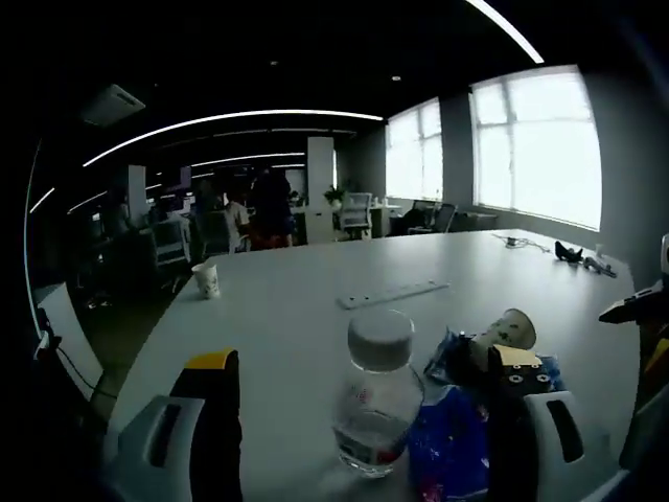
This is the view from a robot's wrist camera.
### Let me know how far beyond the white table seen at (303, 335) the long white strip seen at (392, 294) sits along the viewing direction.
A) 7.0 centimeters
B) 69.4 centimeters
C) 15.0 centimeters
D) 32.2 centimeters
C

### Can you tell me which is farther away, the point at (504, 176) or the upright paper cup seen at (206, 279)?
A) the upright paper cup seen at (206, 279)
B) the point at (504, 176)
B

### Work out how far the point at (253, 335) is from the camera's viewpoint.
A) 35.3 centimeters
B) 20.9 centimeters
A

### Looking at this photo, what's the depth of the point at (282, 388)?
A) 24.4 centimeters
B) 17.3 centimeters
C) 34.5 centimeters
A

### How much distance separates the camera from the point at (174, 297)?
A) 296.2 centimeters
B) 193.1 centimeters
B

